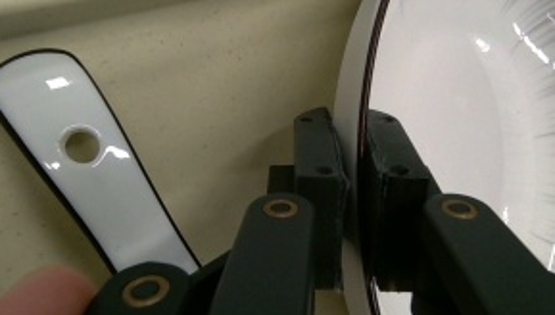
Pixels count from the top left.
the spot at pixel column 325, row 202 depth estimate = 79 mm
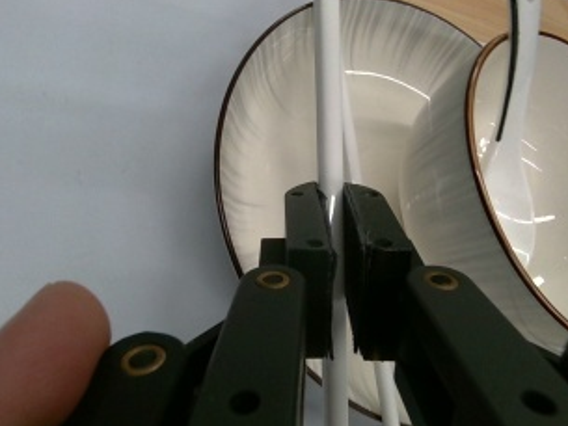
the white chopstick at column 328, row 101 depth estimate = 107 mm
